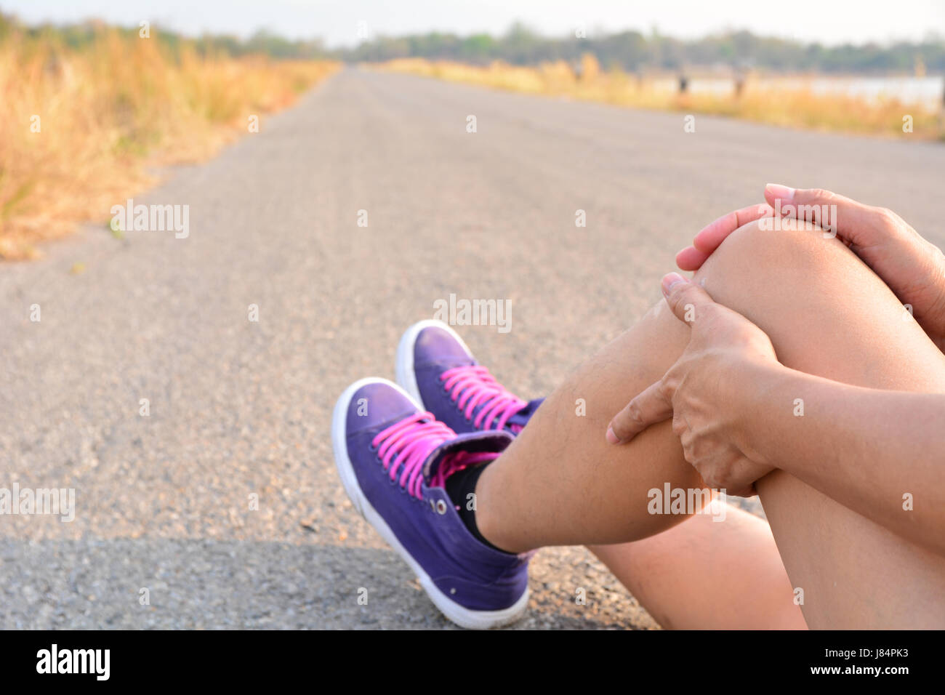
I need the depth offset of the spot at (x=78, y=463) relative to the white rubber sole at (x=388, y=534), please. Around 0.233 m
Depth reading at the black sock? Around 0.943 m
Can you tell how far the purple sneaker at (x=421, y=503) is from the camera? Around 0.963 m
Looking at this photo, what's the depth of the pink shoelace at (x=416, y=450)? Around 0.989 m
Tell me which of the spot at (x=445, y=462) and the spot at (x=772, y=406) sits nearer to the lens. The spot at (x=772, y=406)
Looking at this photo, what's the depth of the spot at (x=653, y=361)? Around 0.824 m
The purple sneaker at (x=421, y=503) and the pink shoelace at (x=416, y=450): distance? Around 0.048 m
Say how far the white rubber sole at (x=388, y=534) is from the black sock at (x=463, y=499). Around 0.090 m
